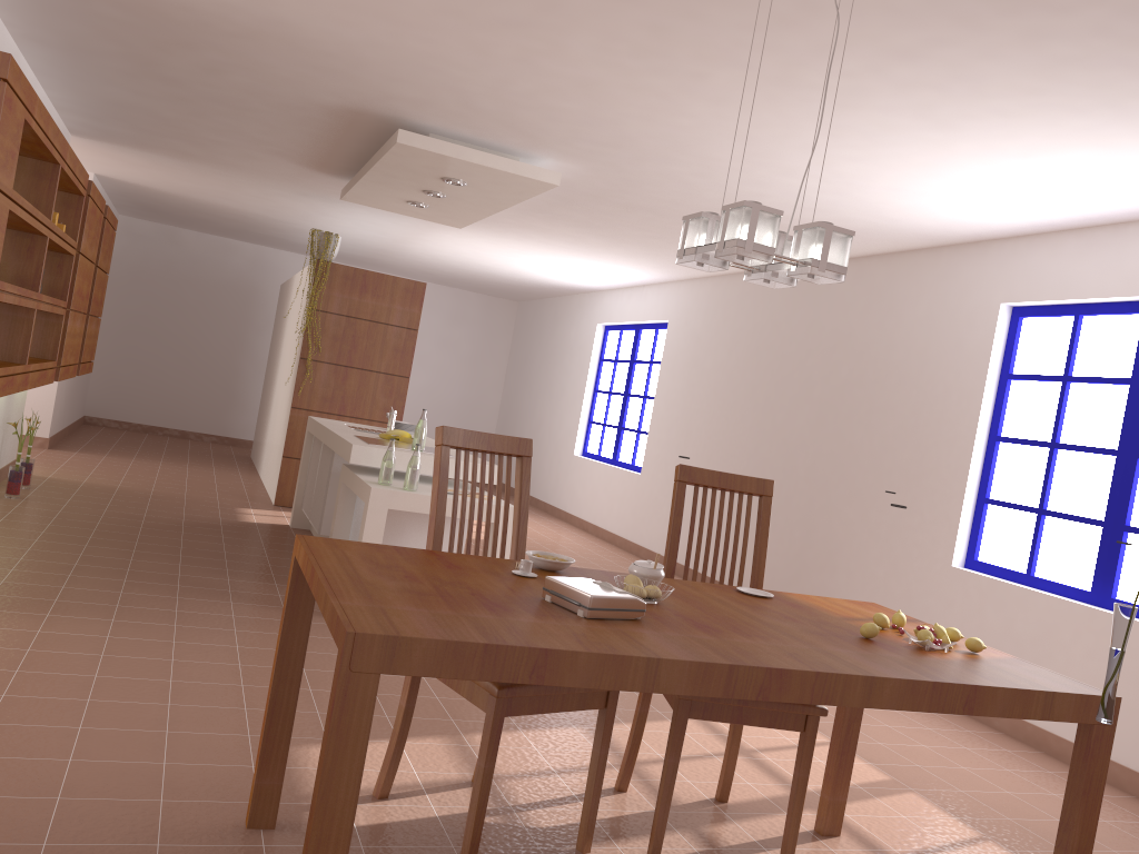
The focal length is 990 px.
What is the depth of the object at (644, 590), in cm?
243.4
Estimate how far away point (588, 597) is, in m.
2.178
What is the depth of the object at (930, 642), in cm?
247.3
